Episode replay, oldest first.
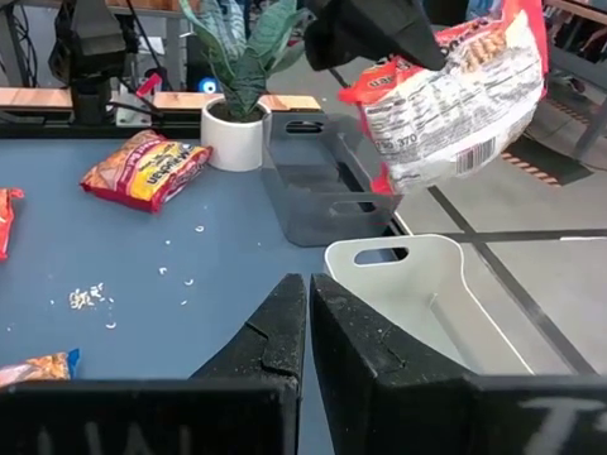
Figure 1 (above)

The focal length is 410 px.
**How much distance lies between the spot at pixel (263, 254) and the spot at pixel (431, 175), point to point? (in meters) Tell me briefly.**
It comes to 0.217 m.

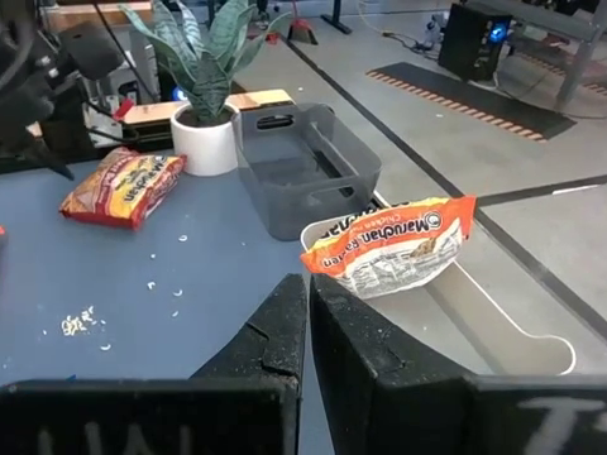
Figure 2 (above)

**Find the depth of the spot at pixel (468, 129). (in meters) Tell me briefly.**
I'd estimate 2.608 m.

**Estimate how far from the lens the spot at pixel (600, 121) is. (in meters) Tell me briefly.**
Maybe 2.781 m.

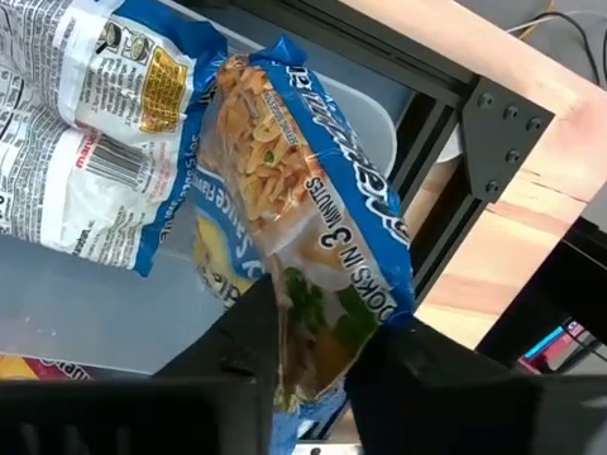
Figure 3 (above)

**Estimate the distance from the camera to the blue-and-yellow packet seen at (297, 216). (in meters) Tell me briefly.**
0.098 m from the camera.

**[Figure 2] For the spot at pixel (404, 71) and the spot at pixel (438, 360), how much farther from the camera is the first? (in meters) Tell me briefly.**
About 3.347 m further away.

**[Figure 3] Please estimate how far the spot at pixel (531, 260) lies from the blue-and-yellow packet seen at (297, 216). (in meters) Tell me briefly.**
~0.315 m

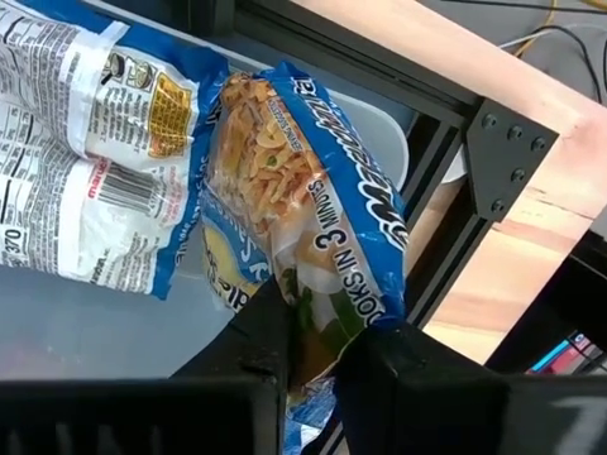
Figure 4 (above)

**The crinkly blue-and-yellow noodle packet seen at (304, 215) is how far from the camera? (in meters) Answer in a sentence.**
The crinkly blue-and-yellow noodle packet seen at (304, 215) sits about 0.097 m away.

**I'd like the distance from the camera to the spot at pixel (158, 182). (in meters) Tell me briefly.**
Depth: 0.175 m.

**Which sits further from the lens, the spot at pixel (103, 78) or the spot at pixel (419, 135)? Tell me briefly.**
The more distant is the spot at pixel (419, 135).

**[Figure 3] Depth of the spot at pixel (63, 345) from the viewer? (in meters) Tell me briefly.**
Approximately 0.252 m.

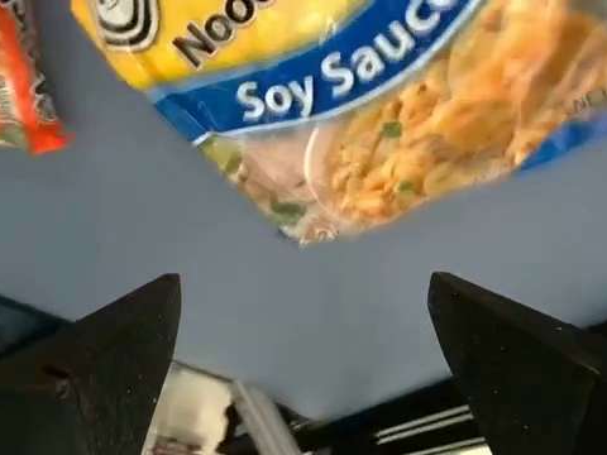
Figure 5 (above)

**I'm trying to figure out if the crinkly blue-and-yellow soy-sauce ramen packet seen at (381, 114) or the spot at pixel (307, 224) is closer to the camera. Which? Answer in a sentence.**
That would be the crinkly blue-and-yellow soy-sauce ramen packet seen at (381, 114).

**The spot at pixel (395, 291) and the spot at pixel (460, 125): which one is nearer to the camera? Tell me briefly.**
the spot at pixel (460, 125)

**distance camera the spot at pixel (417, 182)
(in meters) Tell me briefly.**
The depth is 0.119 m.

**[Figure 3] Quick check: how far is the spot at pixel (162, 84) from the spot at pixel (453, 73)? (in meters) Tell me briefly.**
It comes to 0.147 m.

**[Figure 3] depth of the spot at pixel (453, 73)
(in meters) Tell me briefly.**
The depth is 0.217 m.

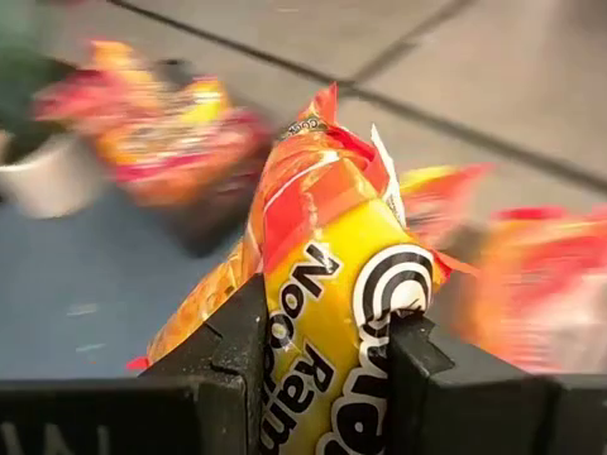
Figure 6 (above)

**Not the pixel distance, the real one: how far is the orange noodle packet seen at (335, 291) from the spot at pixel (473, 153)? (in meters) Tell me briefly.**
Just about 1.598 m.

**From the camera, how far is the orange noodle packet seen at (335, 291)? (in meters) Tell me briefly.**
Close to 0.081 m.

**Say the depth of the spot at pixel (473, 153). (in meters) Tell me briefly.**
1.533 m, roughly.

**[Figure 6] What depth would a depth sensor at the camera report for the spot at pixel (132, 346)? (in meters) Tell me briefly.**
I'd say 0.322 m.

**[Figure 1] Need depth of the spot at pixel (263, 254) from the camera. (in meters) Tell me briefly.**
The camera is 0.459 m from the spot at pixel (263, 254).

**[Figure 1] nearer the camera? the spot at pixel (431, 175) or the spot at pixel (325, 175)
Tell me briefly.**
The spot at pixel (431, 175) is closest.

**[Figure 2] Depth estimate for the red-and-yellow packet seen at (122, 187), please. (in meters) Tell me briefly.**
0.488 m, roughly.

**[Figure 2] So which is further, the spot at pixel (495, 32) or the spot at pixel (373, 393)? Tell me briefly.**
The spot at pixel (495, 32) is further.

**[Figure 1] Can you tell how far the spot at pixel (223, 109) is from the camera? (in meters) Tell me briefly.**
About 0.590 m from the camera.

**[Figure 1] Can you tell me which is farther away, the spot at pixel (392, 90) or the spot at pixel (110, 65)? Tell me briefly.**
The spot at pixel (110, 65) is farther.

